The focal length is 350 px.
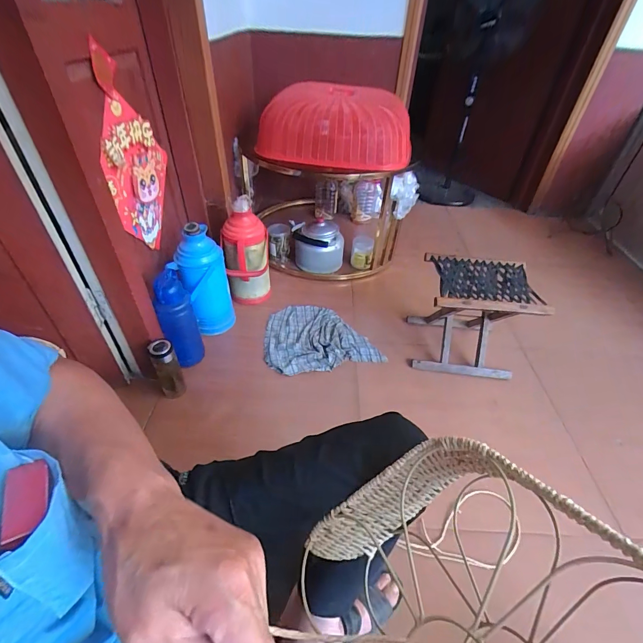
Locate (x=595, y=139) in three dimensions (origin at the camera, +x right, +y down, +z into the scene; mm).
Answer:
(1451, -966, 1845)

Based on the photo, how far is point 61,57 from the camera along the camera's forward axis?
0.536 metres

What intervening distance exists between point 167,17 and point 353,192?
110.4 centimetres

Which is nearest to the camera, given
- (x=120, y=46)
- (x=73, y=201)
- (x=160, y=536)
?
(x=160, y=536)

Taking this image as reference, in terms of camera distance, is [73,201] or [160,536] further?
[73,201]

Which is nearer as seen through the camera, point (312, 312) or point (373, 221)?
point (312, 312)

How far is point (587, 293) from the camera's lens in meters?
1.421

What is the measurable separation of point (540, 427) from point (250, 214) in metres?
1.104

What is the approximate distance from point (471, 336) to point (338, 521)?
39.89 inches

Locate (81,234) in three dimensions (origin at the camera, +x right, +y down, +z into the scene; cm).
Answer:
(-51.0, -18.4, 73.8)

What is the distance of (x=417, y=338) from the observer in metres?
1.234

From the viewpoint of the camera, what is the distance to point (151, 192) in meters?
0.979

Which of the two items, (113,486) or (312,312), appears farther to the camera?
(312,312)

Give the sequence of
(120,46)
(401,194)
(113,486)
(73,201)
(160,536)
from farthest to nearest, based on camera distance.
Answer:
(401,194) → (120,46) → (73,201) → (113,486) → (160,536)

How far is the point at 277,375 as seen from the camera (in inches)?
42.81

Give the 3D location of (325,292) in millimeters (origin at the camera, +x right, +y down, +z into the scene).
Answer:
(17, -118, 1418)

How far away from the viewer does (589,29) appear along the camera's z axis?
164.3 centimetres

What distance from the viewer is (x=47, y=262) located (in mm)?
741

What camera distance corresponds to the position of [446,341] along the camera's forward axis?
1.137 metres

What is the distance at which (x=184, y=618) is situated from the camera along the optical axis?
185 millimetres

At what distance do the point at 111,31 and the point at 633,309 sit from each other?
192.5 centimetres

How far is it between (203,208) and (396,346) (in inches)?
32.69

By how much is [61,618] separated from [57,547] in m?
0.064
